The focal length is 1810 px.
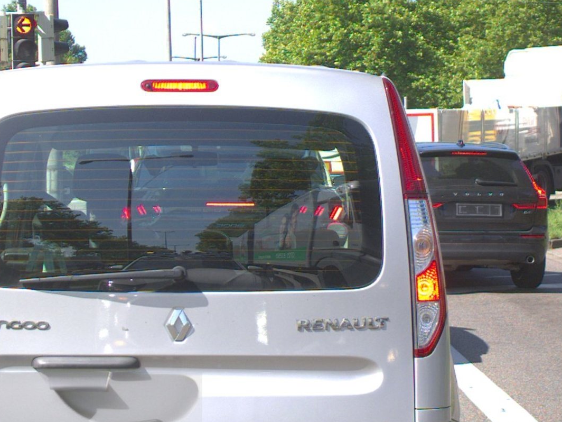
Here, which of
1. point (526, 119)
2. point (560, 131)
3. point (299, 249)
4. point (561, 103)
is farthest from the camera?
point (561, 103)

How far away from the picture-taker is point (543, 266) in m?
19.4

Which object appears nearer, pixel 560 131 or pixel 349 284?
pixel 349 284

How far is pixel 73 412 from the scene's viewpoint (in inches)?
215

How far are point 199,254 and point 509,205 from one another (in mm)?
13633

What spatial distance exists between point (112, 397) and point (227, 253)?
67 cm

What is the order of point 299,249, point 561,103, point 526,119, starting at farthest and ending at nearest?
point 561,103 > point 526,119 > point 299,249

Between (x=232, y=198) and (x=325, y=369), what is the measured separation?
57 centimetres

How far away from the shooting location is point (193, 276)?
5.33m

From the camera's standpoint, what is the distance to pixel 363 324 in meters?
5.36

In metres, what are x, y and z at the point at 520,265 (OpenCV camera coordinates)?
(2.56, 0.58, 19.56)

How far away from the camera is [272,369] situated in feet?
17.5

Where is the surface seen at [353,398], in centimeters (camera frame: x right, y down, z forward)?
(21, 55, 540)

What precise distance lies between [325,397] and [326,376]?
2.5 inches

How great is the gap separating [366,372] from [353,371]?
0.13 ft

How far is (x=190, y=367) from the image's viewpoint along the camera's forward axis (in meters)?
5.31

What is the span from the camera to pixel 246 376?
212 inches

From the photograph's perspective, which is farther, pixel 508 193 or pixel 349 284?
pixel 508 193

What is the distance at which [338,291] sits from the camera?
5.40 meters

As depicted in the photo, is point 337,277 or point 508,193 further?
point 508,193

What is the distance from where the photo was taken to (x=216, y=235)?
529 centimetres

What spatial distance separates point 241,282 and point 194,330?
0.65 ft

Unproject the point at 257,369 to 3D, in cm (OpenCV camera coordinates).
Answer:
(-7, 46, 532)
